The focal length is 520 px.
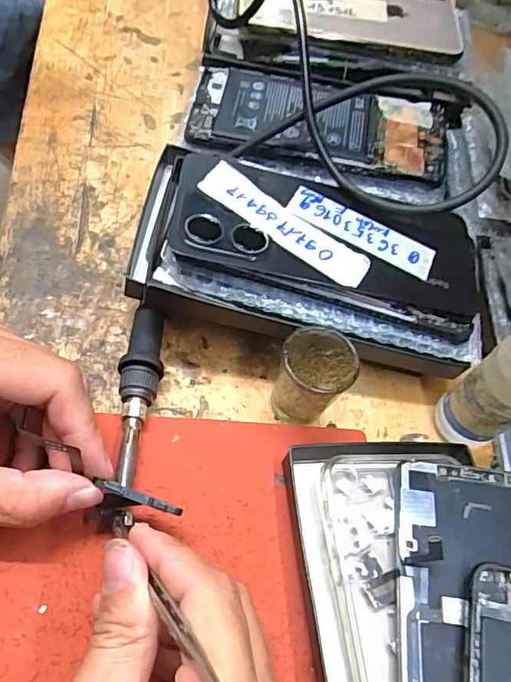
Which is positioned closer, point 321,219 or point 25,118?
point 321,219

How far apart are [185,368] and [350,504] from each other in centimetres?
11.4

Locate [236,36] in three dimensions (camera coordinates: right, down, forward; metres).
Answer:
(-0.015, -0.199, 0.395)

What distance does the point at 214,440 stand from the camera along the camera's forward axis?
0.860 feet

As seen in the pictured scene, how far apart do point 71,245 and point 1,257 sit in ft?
0.132

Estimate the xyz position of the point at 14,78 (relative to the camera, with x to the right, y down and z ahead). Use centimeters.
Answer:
(-27.2, -28.2, 62.3)

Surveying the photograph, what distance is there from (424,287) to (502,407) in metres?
0.072

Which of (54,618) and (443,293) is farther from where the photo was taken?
(443,293)

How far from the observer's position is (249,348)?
0.303m

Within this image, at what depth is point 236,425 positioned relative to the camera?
0.883 ft

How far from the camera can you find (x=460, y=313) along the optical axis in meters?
0.279

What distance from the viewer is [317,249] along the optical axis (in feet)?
0.910

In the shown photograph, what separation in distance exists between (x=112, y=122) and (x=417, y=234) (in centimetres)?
22.3

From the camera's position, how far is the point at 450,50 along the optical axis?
390mm

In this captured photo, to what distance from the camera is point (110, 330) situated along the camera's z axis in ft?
0.961

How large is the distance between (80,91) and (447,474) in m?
0.349

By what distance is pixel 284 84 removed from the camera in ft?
1.234

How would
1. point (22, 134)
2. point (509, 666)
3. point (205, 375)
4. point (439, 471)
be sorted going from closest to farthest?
point (509, 666)
point (439, 471)
point (205, 375)
point (22, 134)

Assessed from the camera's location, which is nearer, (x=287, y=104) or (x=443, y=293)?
(x=443, y=293)

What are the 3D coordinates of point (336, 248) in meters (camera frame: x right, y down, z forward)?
(0.040, -0.042, 0.279)

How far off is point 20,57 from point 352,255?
1.754 ft

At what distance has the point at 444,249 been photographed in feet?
0.974

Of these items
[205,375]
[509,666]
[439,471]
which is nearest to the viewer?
[509,666]
